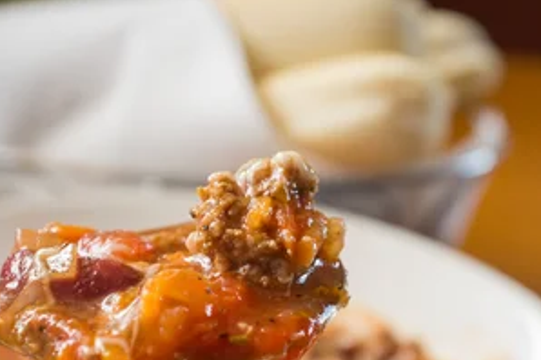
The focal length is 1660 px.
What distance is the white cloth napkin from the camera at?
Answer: 20.6 in
